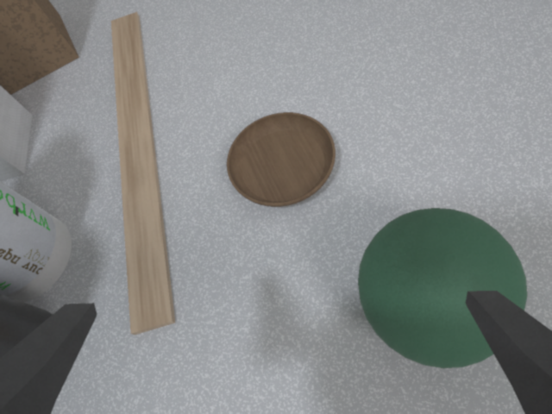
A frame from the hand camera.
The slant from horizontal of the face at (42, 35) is 90°.
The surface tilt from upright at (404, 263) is 65°.
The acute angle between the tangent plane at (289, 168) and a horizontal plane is 0°.
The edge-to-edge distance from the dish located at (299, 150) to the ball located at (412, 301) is 5.0cm.
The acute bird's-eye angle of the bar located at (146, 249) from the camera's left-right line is 76°.
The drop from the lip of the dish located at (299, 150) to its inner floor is 0.9cm.
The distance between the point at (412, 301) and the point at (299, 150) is 13.0cm.
